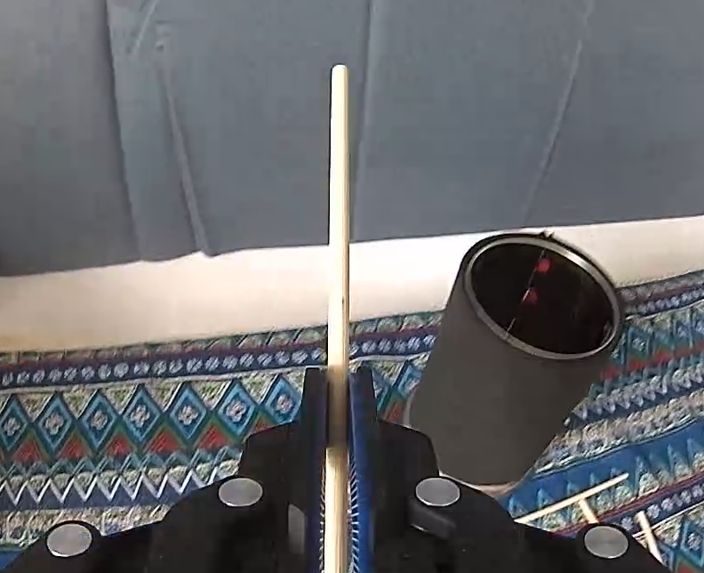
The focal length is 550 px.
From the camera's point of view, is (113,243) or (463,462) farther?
(113,243)

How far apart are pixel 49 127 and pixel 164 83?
0.108 m

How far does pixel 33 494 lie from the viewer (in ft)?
1.086

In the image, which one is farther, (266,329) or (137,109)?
(266,329)

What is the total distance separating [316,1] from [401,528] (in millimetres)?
387

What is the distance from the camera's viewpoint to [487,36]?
1.363 feet

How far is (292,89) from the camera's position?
41.7cm

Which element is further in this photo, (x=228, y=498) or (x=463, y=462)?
(x=463, y=462)

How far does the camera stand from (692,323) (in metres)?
0.536

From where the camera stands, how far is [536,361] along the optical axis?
0.907 feet

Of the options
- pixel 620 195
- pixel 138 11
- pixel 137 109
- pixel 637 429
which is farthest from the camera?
pixel 620 195

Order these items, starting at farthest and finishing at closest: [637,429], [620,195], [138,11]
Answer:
[620,195], [637,429], [138,11]

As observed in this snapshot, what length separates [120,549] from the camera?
0.061 metres

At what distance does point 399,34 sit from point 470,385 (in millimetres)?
274

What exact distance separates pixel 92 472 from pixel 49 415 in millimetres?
64

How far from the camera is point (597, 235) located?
24.79 inches

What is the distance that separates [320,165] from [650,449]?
1.291ft

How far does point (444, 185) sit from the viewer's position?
528mm

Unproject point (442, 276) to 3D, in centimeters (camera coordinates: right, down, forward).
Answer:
(9.3, -1.0, 55.7)

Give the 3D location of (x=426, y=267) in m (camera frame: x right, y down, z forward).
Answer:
(0.077, -0.020, 0.563)

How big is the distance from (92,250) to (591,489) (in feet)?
1.628

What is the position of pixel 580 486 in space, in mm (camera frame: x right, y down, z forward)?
(184, 162, 393)

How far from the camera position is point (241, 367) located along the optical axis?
1.427 feet
